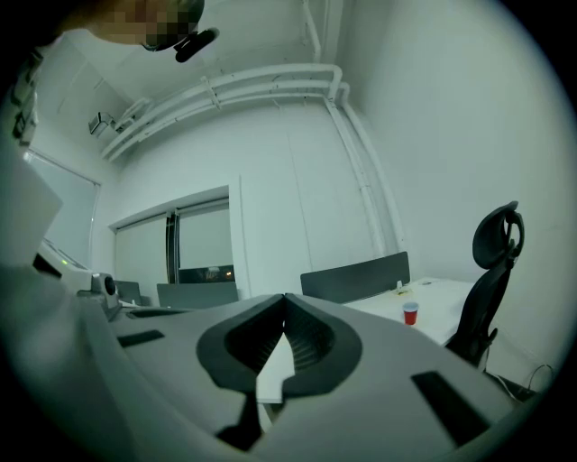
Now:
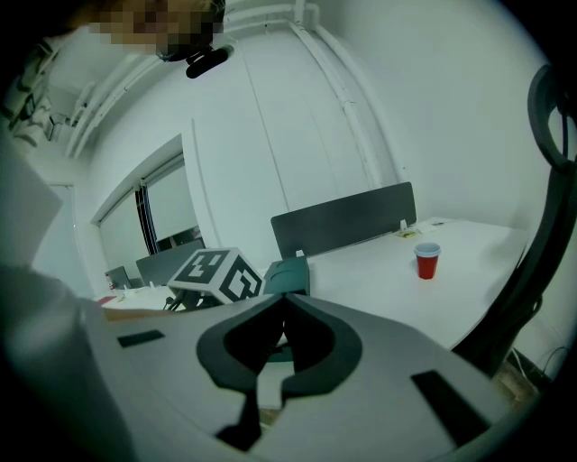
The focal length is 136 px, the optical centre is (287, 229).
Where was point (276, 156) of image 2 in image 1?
[307, 224]
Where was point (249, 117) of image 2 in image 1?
[288, 187]
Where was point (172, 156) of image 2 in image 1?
[213, 199]
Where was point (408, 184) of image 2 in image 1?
[405, 253]
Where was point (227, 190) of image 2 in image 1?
[264, 245]
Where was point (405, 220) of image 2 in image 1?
[401, 281]
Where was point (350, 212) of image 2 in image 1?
[359, 275]
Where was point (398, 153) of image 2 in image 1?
[399, 228]
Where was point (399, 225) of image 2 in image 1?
[396, 284]
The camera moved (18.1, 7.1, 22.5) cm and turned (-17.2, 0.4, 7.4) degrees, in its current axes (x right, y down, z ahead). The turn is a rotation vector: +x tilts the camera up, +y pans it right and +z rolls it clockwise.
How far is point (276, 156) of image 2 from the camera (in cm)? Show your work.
Same point in image 1: (307, 224)
Lens distortion: small
Without the rotation = (307, 224) rotated by (17.2, -0.4, -7.4) degrees = (304, 179)
Shift in x = 304 − 276 = 28 px
Pixels from centre = 304 − 287 = 17 px
Depth = (focal length × move right − pixels from centre × move ahead) ÷ shift = (136 × 18.1 − 17 × 22.5) ÷ 28 = (2461.6 − 382.5) ÷ 28 = 2079.1 ÷ 28 = 74.3 cm
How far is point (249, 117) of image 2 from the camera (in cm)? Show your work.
Same point in image 1: (288, 187)
Lens distortion: too large to triangulate
Depth by eye ≈ 70.5 cm
